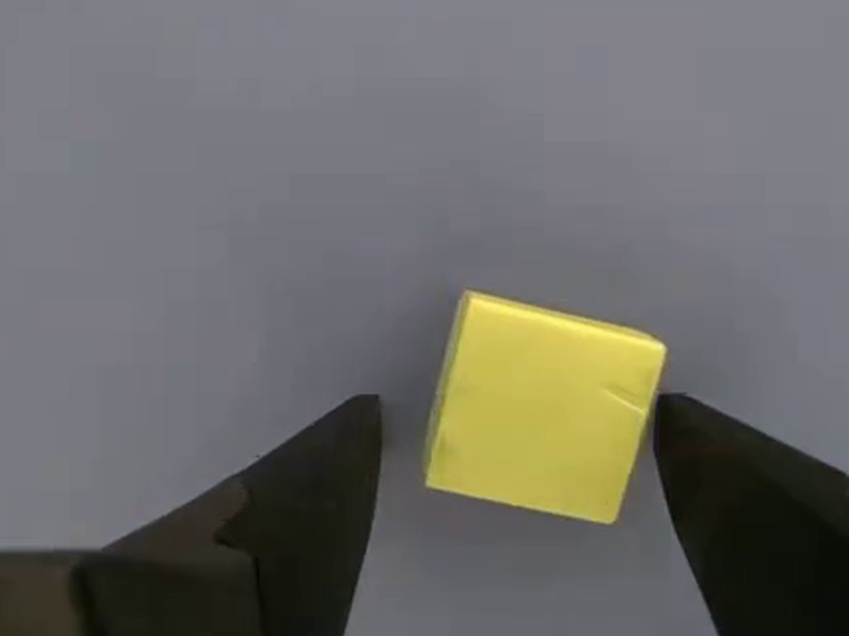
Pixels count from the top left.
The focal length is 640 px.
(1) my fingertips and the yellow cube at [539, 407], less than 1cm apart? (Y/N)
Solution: N.
